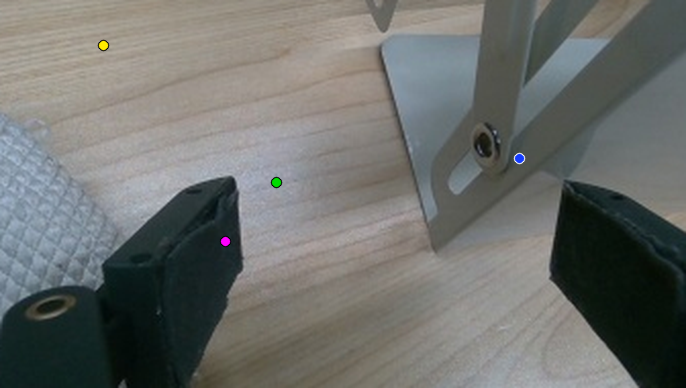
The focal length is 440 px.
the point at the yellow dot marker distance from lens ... 14.3 cm
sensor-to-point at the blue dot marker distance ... 8.3 cm
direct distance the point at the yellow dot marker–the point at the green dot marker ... 7.3 cm
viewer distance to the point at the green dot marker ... 13.6 cm
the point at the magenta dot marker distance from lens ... 8.8 cm
